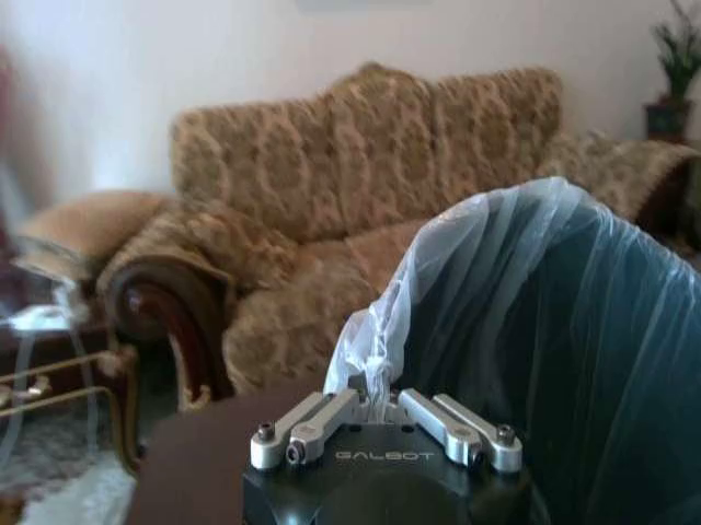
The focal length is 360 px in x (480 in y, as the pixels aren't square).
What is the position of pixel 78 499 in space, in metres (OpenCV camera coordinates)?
(-0.983, 0.628, 1.258)

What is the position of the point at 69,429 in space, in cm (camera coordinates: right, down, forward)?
(-122.1, 53.1, 151.4)

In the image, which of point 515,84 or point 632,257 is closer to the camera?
point 632,257

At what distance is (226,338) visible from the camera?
115.9cm

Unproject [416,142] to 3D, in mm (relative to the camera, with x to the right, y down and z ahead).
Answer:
(313, -463, 1799)

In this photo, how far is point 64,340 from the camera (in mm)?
1114

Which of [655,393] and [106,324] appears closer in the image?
[655,393]

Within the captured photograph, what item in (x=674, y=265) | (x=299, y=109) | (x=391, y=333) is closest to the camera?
(x=391, y=333)

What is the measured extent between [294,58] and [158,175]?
834 millimetres

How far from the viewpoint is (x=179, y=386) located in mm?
1203

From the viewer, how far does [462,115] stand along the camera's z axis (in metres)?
1.82

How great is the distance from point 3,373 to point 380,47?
6.176ft

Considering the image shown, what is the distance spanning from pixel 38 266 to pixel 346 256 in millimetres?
1225

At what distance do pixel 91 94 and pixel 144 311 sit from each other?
1108 mm

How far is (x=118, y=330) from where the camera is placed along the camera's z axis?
1093 millimetres

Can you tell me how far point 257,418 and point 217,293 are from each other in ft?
1.85

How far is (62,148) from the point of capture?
1.70m

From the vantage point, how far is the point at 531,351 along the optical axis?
0.25m

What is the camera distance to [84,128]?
1698 millimetres

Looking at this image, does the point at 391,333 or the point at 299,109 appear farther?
the point at 299,109

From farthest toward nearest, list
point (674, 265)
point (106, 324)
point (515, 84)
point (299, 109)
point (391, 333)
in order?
point (515, 84)
point (299, 109)
point (106, 324)
point (674, 265)
point (391, 333)

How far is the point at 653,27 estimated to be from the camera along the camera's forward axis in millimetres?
2340

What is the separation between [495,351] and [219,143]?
5.149ft
